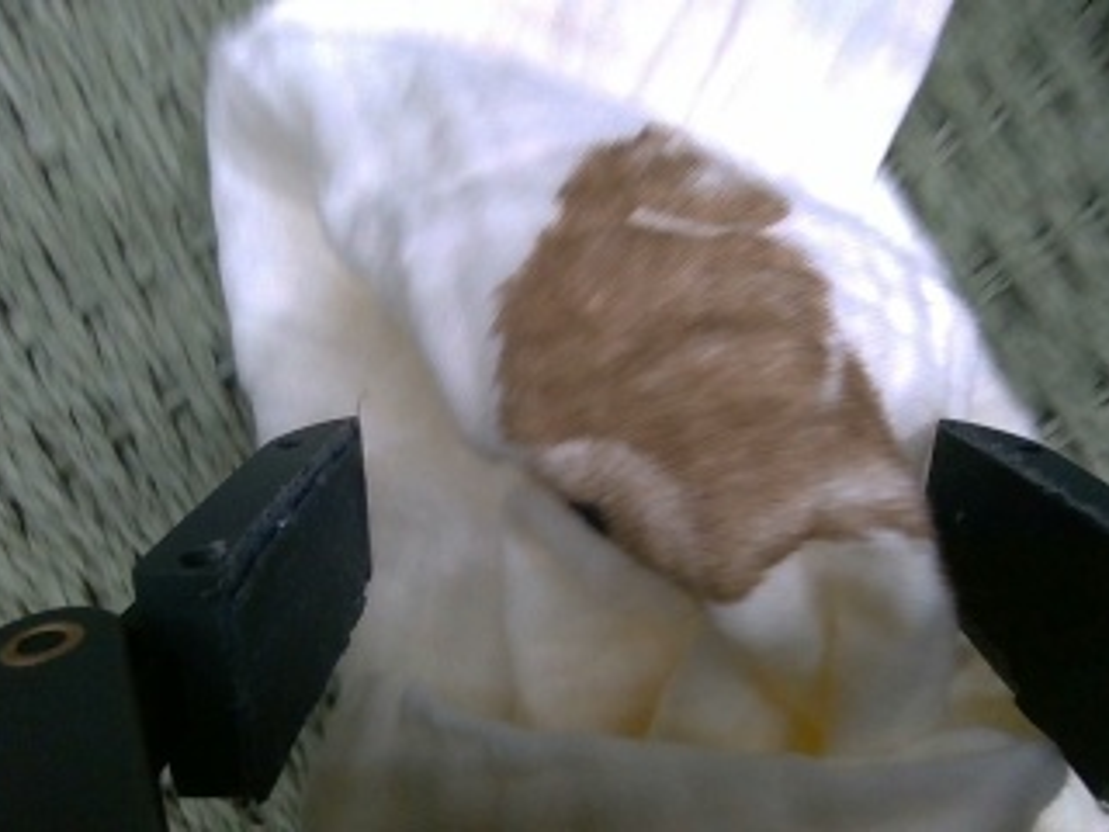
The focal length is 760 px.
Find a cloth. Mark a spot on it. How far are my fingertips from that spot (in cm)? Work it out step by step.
Where the fingertips would meet: pixel (643, 466), depth ≈ 11.4 cm
Cloth: pixel (580, 265), depth ≈ 9.9 cm
Ahead = object depth − fingertip depth = 9.9 − 11.4 = -1.5 cm
Right of the fingertips ≈ -0.9 cm
Down from the fingertips ≈ -2.7 cm
Total distance = √(ahead² + right² + down²) = √((-1.5)² + (-0.9)² + (-2.7)²) = 3.2 cm
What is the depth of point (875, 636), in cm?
9.2
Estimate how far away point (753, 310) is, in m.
0.098
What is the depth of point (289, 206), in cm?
10.8
